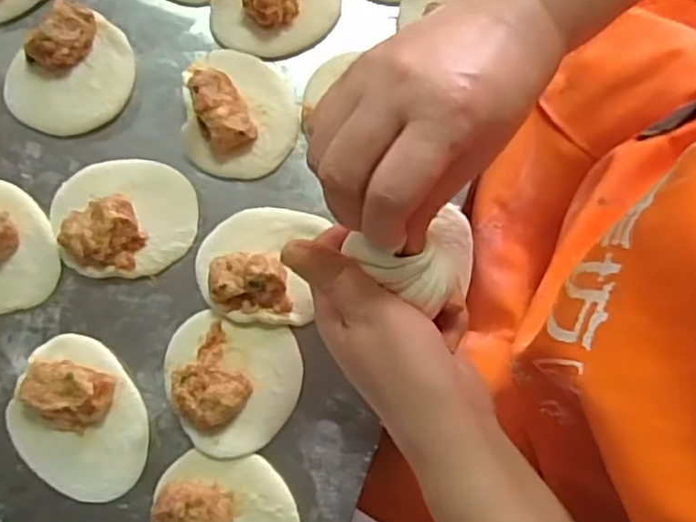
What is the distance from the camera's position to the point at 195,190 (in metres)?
0.46

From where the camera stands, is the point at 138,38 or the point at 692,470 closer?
the point at 692,470

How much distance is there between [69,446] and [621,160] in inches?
15.50

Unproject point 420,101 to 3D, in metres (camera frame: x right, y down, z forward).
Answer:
(0.029, -0.063, 0.266)

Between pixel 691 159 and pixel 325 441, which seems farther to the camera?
pixel 325 441

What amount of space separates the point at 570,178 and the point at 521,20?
0.24 meters

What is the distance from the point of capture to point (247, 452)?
0.41 m

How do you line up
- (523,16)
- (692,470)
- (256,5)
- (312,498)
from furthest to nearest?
(256,5) → (312,498) → (523,16) → (692,470)

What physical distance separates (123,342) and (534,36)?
1.019ft

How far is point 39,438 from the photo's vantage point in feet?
1.35

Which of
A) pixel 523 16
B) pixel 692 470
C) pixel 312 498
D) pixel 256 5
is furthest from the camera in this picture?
pixel 256 5

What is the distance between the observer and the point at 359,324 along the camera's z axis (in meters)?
0.31

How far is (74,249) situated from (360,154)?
9.47 inches

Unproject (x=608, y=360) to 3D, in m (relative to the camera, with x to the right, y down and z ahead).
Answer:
(0.114, 0.044, 0.295)

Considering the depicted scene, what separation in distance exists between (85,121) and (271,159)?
13.3cm

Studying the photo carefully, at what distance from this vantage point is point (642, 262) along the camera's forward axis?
0.30 meters

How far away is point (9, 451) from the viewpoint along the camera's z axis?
16.48 inches

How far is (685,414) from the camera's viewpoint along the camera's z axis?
0.843 feet

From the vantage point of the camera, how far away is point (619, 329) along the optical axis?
0.29 metres

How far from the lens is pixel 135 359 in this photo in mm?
434

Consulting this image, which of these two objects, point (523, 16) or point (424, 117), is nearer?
point (424, 117)

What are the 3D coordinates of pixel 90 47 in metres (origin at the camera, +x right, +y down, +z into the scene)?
(-0.182, -0.150, 0.469)

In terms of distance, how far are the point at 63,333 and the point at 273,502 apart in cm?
17.6
